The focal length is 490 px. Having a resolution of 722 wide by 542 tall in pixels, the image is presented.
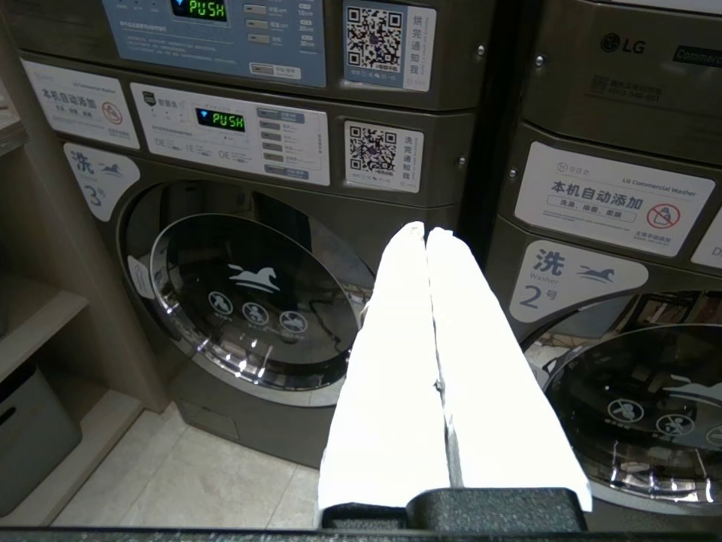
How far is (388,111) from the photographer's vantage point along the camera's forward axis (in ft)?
1.90

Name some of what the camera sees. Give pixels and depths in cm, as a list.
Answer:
- washers (251, 300): 91.5 cm

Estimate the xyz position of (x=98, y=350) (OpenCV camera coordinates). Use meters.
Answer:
(-0.657, 0.199, 1.254)

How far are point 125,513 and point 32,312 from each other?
1.732 ft

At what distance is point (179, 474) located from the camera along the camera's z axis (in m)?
1.27

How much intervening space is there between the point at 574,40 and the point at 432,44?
0.14m

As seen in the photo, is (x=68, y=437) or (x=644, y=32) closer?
(x=644, y=32)

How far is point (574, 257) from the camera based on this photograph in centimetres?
61.4

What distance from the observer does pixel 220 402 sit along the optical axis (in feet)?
3.92

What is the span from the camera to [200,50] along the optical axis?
23.51 inches

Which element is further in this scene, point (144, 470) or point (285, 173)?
point (144, 470)

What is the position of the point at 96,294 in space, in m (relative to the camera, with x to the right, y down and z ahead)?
(-0.563, 0.051, 1.071)

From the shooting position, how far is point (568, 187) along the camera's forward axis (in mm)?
558

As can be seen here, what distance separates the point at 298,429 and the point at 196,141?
0.72m

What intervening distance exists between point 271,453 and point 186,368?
33.7 centimetres

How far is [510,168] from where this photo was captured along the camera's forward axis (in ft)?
1.96

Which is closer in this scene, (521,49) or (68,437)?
(521,49)

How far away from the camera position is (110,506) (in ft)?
3.97
